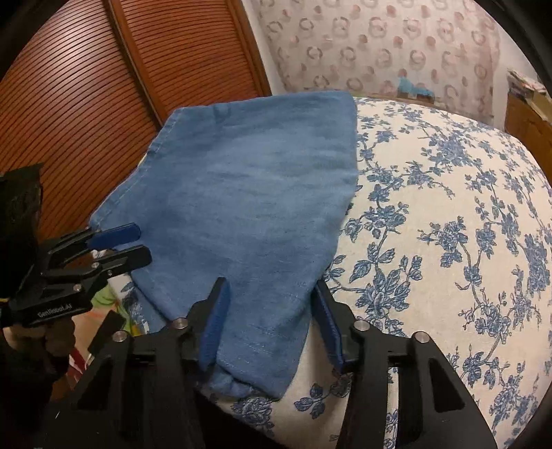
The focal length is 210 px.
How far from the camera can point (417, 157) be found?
182 mm

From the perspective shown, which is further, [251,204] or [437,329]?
[251,204]

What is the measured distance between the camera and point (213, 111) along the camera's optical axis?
0.810 ft

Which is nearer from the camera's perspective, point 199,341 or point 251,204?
point 199,341

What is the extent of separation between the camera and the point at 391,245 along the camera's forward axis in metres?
0.131

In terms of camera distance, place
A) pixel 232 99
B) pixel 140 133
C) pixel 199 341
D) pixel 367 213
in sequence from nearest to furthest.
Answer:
pixel 199 341 → pixel 367 213 → pixel 140 133 → pixel 232 99

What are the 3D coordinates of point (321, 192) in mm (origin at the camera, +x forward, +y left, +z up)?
(150, -38, 27)

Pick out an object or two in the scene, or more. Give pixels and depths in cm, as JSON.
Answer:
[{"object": "pants", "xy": [248, 193], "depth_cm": 16.6}, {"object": "flowered cover", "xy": [448, 207], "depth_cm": 13.3}]

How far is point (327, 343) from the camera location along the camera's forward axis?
8.0 cm

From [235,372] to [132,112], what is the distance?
93.3cm

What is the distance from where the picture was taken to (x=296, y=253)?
12.4cm

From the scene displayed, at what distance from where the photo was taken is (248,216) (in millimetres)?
151

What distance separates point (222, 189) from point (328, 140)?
0.342 feet

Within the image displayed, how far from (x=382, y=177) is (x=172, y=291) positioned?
20.1 cm

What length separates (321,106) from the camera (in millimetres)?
187

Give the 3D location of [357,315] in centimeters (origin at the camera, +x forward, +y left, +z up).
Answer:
(10.9, -5.1, -5.0)

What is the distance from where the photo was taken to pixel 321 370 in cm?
9.5

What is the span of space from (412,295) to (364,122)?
250 millimetres
